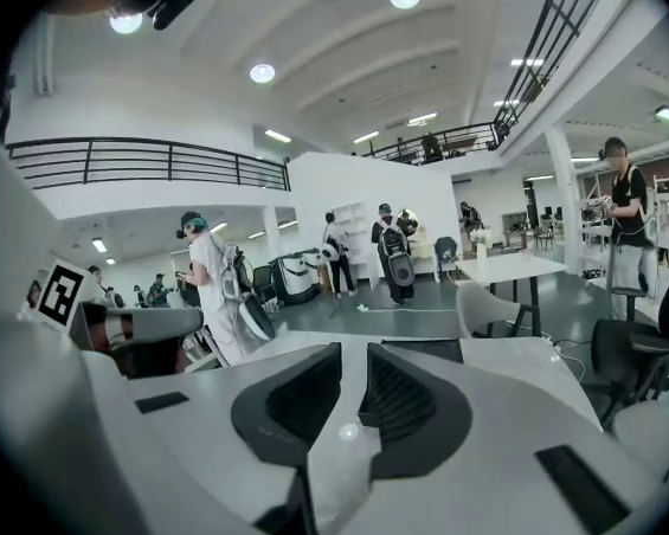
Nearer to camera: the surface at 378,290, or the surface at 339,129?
the surface at 378,290
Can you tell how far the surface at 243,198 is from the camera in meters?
3.55 metres
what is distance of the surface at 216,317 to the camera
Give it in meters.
1.32 metres
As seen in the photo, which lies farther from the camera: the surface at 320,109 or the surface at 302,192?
the surface at 320,109
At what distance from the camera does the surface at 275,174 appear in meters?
4.81 metres
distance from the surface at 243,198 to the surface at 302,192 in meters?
1.63 metres
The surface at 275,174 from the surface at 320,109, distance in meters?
3.45 metres
